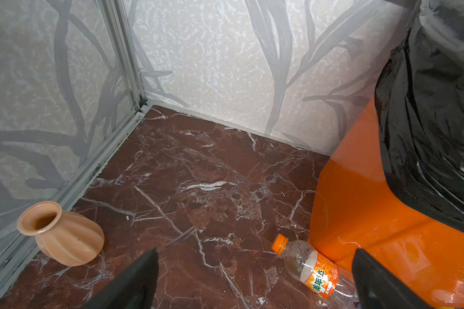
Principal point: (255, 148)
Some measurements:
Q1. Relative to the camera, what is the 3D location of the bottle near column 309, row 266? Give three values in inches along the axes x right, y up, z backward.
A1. (3.6, -7.2, -13.0)

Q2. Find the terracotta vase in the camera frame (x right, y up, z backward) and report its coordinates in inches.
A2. (-9.6, -4.1, -10.1)

